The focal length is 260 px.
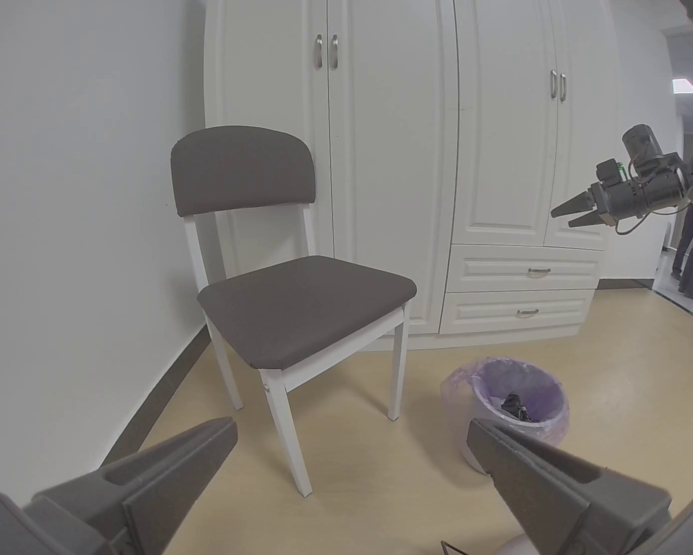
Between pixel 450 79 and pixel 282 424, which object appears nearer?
pixel 282 424

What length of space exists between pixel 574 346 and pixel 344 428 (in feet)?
3.664

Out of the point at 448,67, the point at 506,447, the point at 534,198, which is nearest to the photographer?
the point at 506,447

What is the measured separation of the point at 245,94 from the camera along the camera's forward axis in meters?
0.674

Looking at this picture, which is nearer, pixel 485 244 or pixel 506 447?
pixel 506 447

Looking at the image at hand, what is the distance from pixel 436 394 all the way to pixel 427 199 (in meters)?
0.641

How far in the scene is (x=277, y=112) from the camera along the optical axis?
69.9cm

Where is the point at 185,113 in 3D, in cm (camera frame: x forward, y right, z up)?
(87.9, -67.0, 69.5)

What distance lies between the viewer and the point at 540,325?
969 mm

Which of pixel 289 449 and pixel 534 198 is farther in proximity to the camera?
pixel 534 198

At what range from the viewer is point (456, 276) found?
890mm

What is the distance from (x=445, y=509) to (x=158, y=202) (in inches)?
48.86

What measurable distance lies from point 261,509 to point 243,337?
449 millimetres

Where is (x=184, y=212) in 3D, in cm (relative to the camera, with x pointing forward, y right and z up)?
(51.5, -35.9, 14.8)

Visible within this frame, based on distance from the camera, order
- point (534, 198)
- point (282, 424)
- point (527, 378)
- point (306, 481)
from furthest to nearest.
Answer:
point (534, 198)
point (527, 378)
point (306, 481)
point (282, 424)

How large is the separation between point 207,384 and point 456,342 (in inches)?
39.22

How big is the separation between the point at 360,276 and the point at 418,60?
0.686 metres

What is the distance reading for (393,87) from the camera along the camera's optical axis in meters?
0.673

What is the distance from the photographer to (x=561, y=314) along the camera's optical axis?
95.0 cm

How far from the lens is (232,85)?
661 millimetres

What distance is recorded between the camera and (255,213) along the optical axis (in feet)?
2.652

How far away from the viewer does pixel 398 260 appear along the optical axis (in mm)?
872

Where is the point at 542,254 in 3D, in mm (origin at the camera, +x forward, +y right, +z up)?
(852, 759, 101)
